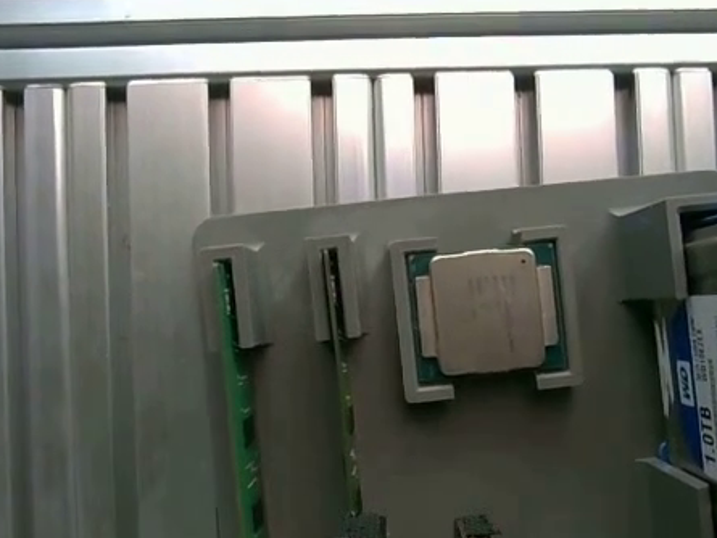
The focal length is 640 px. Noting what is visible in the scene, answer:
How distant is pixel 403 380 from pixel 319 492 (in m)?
0.053

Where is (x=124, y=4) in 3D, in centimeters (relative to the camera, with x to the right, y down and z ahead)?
(-9.1, -10.4, 25.6)

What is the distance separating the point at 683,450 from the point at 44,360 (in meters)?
0.237

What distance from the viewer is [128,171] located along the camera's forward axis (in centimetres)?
25.3

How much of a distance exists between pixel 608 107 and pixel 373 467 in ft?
0.549

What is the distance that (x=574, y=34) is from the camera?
25.3 cm

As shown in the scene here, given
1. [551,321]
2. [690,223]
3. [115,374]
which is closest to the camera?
[690,223]

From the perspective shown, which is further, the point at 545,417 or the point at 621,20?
the point at 621,20

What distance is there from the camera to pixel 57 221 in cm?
25.0

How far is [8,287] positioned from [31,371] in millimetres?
33

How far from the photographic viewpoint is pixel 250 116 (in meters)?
0.251

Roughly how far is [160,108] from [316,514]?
0.166 meters

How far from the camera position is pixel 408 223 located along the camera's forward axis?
240 mm

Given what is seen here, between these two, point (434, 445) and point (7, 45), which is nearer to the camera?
point (434, 445)

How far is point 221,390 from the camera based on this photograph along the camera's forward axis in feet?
0.786

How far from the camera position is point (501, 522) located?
0.757 feet

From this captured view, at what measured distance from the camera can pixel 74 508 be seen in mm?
241

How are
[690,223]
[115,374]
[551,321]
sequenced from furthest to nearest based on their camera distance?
[115,374] → [551,321] → [690,223]

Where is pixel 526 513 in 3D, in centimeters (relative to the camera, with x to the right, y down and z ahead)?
(6.3, 9.2, 23.1)

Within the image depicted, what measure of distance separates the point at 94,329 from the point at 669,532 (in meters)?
0.225

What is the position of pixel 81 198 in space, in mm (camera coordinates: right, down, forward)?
(-106, -27, 250)

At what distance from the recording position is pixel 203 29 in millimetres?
256
